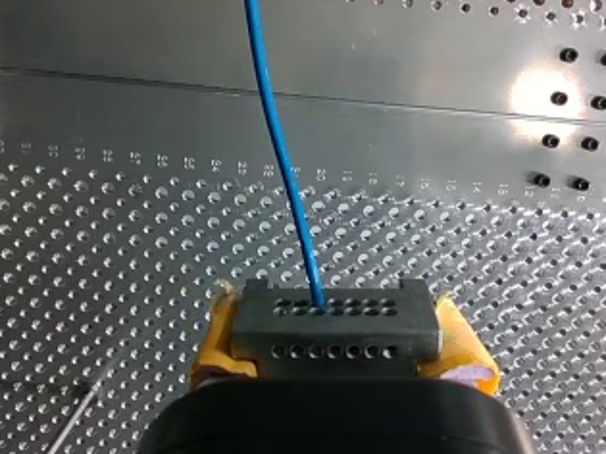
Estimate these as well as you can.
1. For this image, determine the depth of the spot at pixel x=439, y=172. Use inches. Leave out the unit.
17.2
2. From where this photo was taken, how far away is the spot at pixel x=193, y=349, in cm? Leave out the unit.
48.7
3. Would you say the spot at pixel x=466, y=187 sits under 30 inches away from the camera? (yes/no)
yes
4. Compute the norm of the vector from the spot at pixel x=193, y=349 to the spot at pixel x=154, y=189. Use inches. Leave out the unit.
5.5
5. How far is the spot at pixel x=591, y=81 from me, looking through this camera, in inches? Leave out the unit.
16.3
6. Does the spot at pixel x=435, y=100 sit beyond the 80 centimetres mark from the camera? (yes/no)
no
